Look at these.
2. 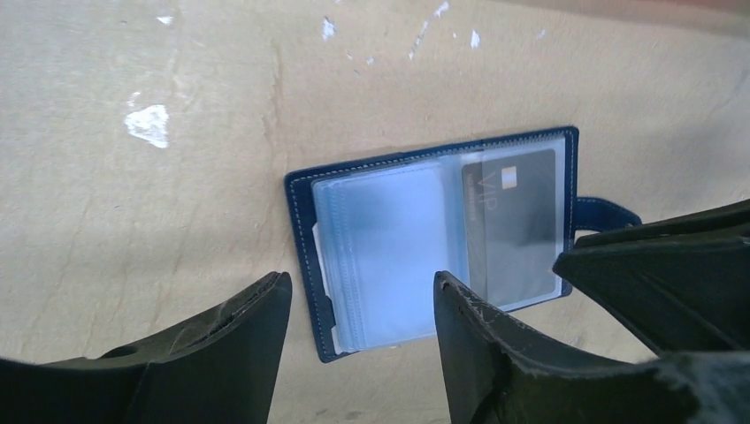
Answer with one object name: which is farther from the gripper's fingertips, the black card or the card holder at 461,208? The black card.
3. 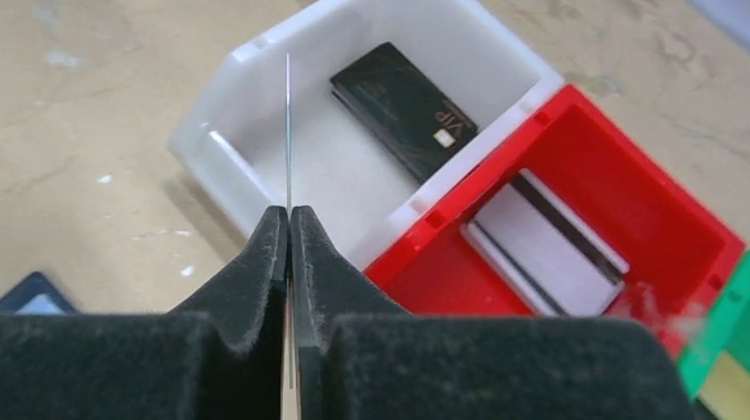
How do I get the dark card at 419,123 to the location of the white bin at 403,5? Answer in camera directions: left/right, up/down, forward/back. Left 11 millimetres, then up 73 millimetres, then back 6 millimetres.
